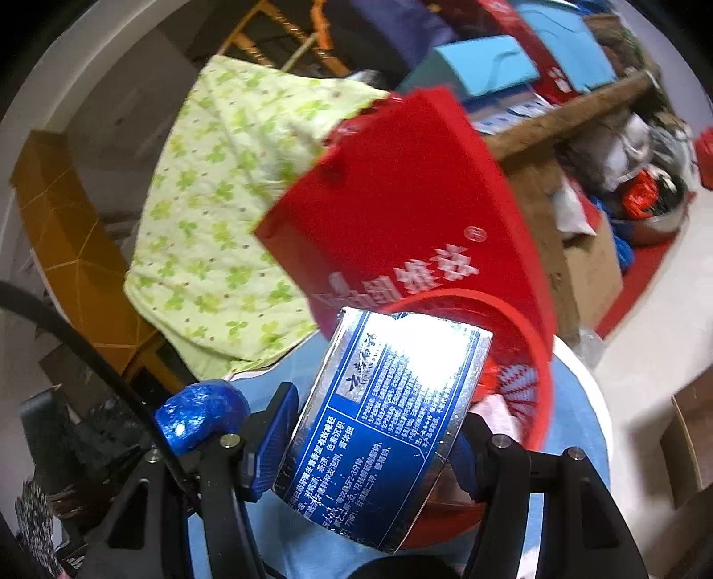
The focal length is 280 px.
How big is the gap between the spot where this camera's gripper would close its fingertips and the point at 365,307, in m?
0.220

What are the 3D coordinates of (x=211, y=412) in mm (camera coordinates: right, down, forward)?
(-107, 71, 167)

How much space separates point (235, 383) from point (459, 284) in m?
0.868

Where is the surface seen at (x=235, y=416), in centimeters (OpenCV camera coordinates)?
(-9.6, 7.9, 18.4)

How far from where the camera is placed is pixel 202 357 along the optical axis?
1200 mm

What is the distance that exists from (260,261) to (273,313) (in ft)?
0.772

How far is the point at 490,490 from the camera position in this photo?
61 millimetres

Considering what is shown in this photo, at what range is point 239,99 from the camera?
0.759 metres

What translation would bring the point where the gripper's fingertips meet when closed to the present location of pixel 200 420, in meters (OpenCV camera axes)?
(-0.114, 0.039, 0.030)

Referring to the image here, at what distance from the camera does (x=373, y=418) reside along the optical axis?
3.57 inches

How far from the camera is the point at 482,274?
244 mm

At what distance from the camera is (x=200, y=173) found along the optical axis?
0.963 meters

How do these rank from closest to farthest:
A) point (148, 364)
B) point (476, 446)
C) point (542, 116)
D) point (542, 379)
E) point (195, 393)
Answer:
point (476, 446)
point (542, 379)
point (195, 393)
point (542, 116)
point (148, 364)

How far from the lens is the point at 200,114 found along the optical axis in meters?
0.872

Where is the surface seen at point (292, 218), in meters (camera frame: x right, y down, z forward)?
(-0.074, -0.103, 0.276)

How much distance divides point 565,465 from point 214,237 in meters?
1.286

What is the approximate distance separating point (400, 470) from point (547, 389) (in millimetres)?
123

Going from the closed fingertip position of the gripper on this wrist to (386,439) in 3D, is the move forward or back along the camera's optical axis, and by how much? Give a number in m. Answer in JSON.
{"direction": "back", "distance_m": 0.042}

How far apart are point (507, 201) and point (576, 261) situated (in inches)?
20.14

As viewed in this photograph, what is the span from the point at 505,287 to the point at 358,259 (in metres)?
0.155

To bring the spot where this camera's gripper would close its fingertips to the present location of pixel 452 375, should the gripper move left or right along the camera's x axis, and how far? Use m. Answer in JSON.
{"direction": "right", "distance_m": 0.030}

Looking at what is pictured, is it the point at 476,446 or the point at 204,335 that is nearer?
the point at 476,446

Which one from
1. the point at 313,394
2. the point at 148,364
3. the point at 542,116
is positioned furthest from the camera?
the point at 148,364

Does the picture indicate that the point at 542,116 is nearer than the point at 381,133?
No

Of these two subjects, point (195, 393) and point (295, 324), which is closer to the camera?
point (195, 393)

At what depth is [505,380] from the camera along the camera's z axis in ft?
0.788

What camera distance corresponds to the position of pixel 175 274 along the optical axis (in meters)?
1.071
